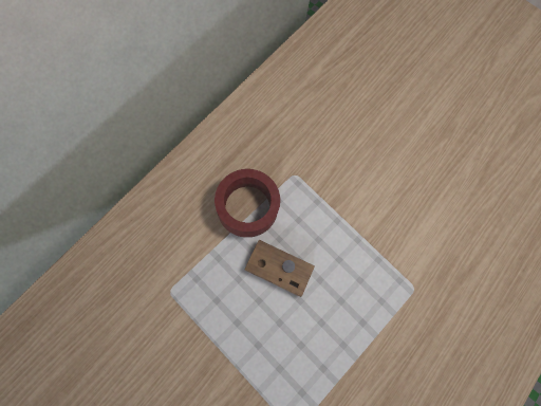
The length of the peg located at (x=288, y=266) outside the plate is 0.6cm.
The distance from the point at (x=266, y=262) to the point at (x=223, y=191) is 13.4cm.
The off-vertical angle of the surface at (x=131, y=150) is 0°.
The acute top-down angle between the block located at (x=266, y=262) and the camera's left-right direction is 25°.
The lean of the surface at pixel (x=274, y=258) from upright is 90°.
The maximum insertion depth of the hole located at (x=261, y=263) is 1.2cm.
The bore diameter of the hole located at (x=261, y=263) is 1.4cm.
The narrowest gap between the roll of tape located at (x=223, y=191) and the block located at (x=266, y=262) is 1.0cm.
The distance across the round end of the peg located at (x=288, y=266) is 2.0cm.
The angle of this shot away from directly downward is 17°.
